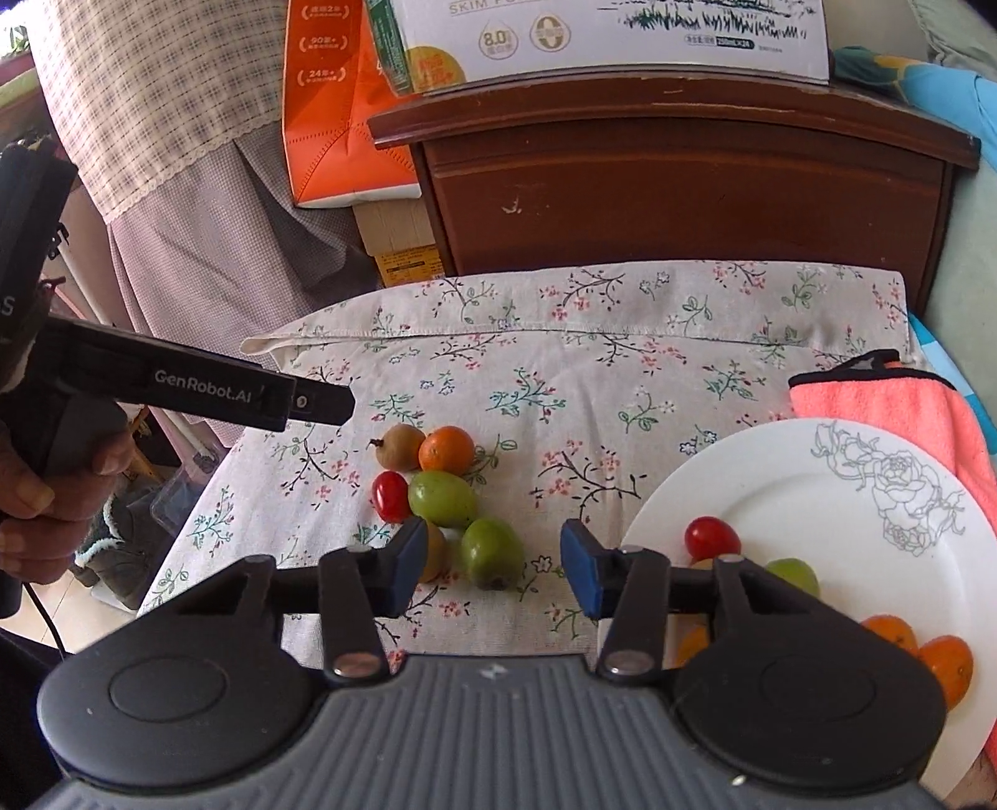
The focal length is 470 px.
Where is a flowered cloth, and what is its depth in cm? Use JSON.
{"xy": [561, 349], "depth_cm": 32.1}
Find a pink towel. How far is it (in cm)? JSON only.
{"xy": [885, 399], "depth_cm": 18.9}
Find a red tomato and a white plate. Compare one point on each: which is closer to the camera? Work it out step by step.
Red tomato: pixel (391, 496), depth ≈ 23.5 cm
White plate: pixel (810, 499), depth ≈ 18.0 cm
Depths: 18.0 < 23.5
Closer: white plate
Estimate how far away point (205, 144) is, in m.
0.38
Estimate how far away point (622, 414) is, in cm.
26.1
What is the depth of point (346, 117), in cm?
40.1
